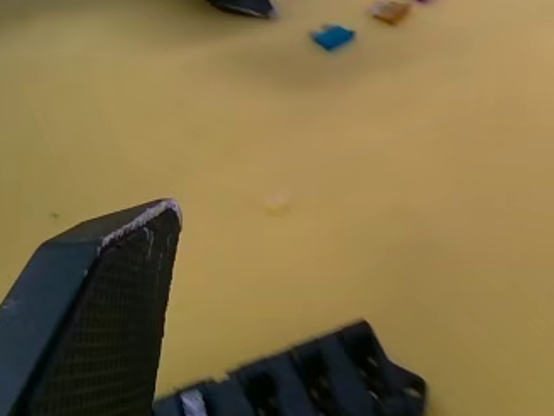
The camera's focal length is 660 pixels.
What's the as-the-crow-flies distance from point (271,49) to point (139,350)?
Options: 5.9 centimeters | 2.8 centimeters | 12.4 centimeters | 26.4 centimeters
26.4 centimeters
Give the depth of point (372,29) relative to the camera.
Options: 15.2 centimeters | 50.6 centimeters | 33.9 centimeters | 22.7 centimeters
33.9 centimeters
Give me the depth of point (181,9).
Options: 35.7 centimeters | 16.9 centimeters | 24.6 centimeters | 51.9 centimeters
35.7 centimeters
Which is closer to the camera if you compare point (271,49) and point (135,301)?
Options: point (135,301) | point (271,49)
point (135,301)
